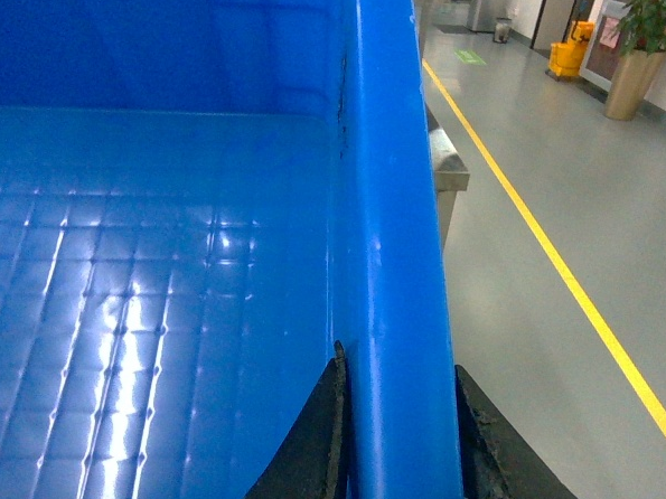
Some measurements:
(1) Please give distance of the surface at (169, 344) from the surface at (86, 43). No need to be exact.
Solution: 0.19 meters
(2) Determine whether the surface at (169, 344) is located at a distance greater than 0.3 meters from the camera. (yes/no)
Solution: No
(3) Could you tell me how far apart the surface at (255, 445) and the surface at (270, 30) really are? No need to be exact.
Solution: 0.22 meters
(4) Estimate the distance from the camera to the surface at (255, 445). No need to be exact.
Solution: 0.20 meters
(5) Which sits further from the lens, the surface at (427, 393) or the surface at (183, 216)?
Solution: The surface at (183, 216)
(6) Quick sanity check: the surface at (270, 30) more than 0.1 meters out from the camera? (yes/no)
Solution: Yes
